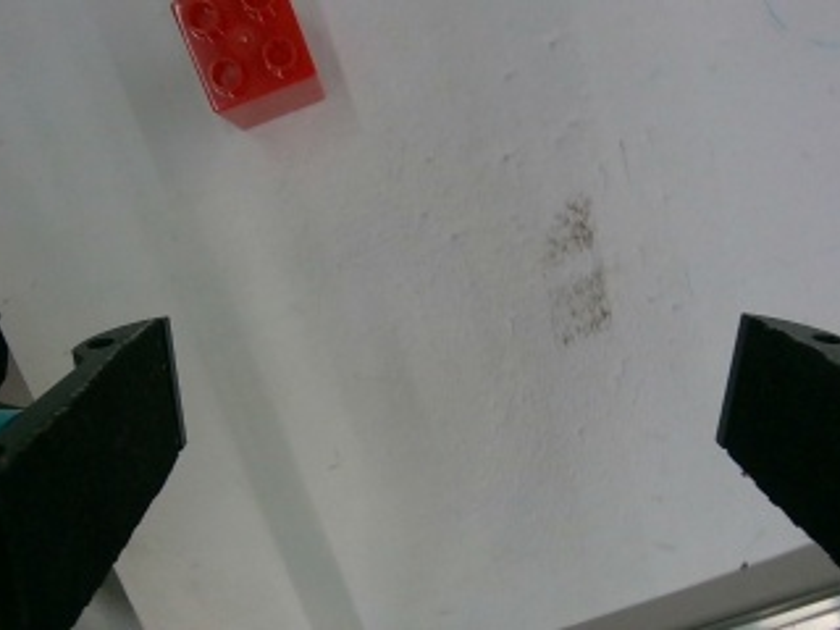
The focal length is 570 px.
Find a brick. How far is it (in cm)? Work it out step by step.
Location: (245, 53)
Opposite edges: (198, 70), (300, 29)
Size in the image = sqrt((300 - 198)**2 + (70 - 29)**2) = 110 px
Physical size ~ 3.1 cm
Depth = focal length * physical size / size in the image = 570 * 3.1 / 110 = 16.1 cm
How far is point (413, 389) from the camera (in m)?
0.225
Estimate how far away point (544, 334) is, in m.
0.225
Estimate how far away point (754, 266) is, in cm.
22.6
